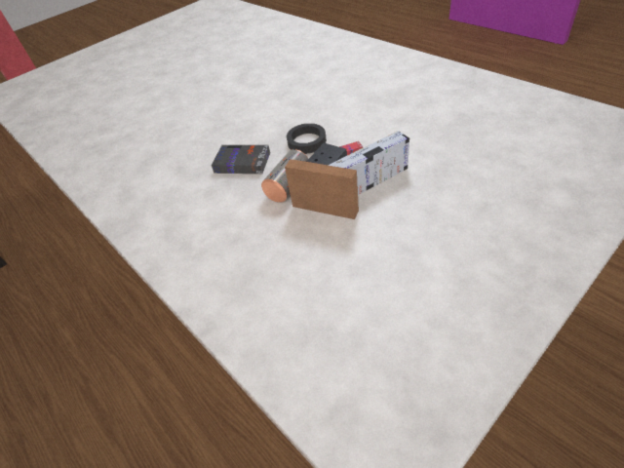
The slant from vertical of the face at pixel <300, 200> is 0 degrees.
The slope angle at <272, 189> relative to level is 89 degrees.
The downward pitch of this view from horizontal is 47 degrees.
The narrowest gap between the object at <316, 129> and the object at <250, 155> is 2.0 inches.
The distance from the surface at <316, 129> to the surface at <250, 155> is 7.7 inches.
